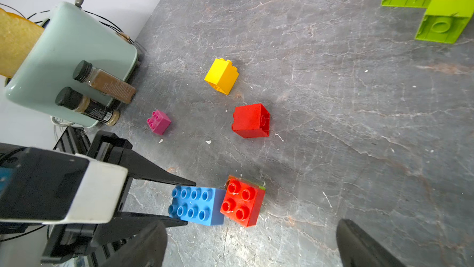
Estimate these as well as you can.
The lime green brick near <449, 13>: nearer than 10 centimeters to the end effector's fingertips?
nope
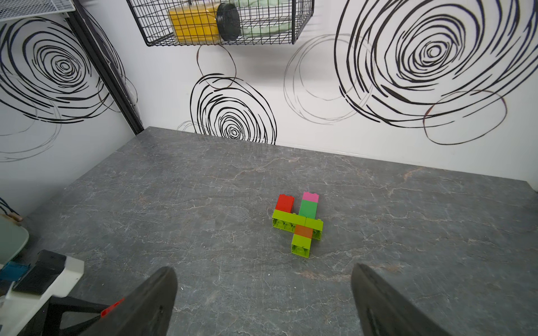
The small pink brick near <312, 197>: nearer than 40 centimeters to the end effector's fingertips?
yep
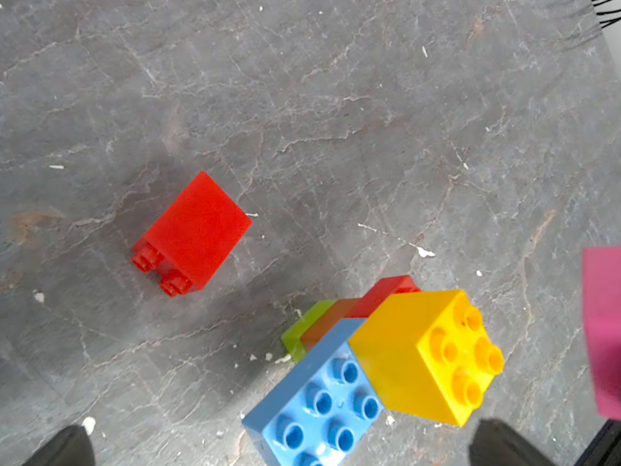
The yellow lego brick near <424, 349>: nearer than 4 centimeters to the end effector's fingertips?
nope
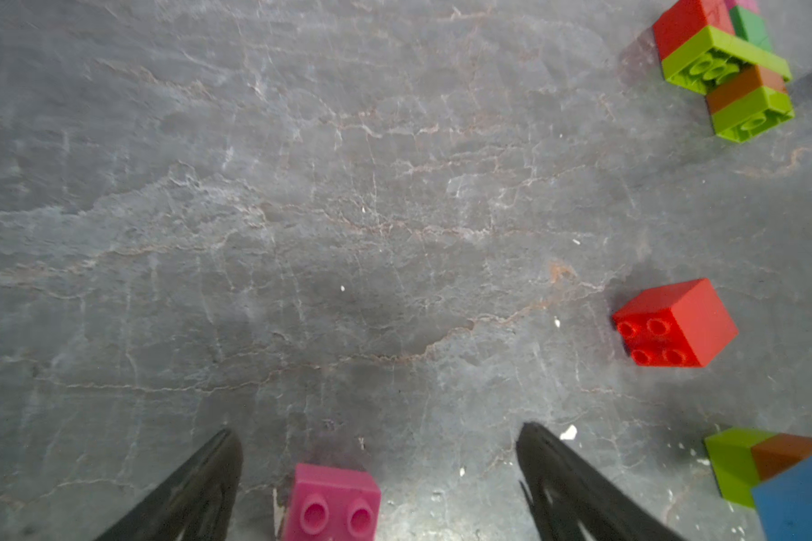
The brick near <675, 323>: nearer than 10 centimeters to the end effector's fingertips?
nope
